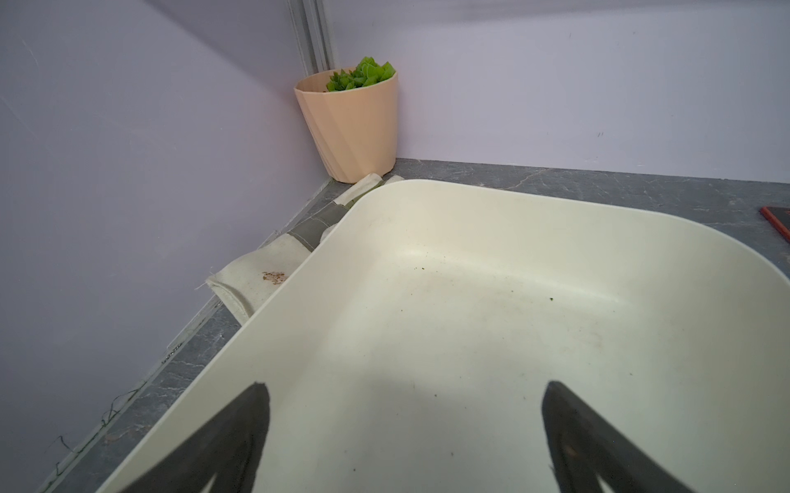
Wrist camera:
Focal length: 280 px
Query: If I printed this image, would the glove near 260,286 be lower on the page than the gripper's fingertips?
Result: No
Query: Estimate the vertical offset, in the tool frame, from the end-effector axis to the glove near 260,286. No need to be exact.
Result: Down by 6 cm
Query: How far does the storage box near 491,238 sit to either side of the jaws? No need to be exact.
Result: Right by 8 cm
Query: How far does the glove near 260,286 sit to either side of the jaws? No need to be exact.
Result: Left by 13 cm
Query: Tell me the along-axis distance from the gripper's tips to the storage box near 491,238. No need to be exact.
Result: 16 cm
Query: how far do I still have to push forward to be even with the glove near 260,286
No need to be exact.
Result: 15 cm
